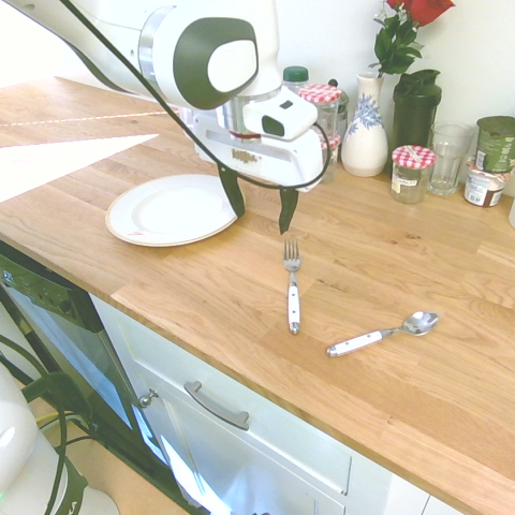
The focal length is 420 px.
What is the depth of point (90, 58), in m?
0.433
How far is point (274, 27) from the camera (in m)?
0.468
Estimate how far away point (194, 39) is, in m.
0.382
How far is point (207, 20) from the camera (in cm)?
38.7
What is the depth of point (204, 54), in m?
0.388
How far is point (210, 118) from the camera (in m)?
0.569
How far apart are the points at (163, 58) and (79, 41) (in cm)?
10.0
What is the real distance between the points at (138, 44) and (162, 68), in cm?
3.4
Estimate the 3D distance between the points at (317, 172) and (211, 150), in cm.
16.5
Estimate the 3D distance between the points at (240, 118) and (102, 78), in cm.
15.2
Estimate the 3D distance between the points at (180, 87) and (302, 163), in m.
0.173
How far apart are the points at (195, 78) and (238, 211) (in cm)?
29.0
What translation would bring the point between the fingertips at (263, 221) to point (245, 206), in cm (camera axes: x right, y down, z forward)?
-3.1, -2.5, 1.3
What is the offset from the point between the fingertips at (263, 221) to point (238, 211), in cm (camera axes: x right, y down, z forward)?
-3.9, -1.5, 0.3
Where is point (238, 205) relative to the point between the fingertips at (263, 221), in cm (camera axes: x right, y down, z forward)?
-3.8, -2.5, -0.3
